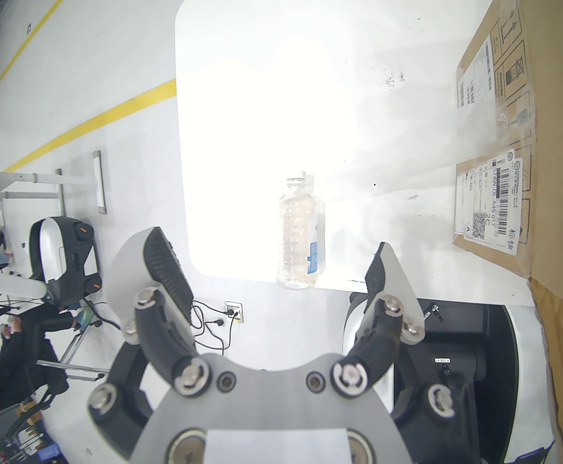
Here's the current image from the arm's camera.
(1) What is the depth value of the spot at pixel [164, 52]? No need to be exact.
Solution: 1157 millimetres.
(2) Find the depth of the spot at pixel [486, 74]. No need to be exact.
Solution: 174 millimetres.
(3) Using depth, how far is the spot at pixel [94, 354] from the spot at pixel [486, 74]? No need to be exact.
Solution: 2822 millimetres.
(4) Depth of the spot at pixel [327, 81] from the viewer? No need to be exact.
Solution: 325 millimetres.
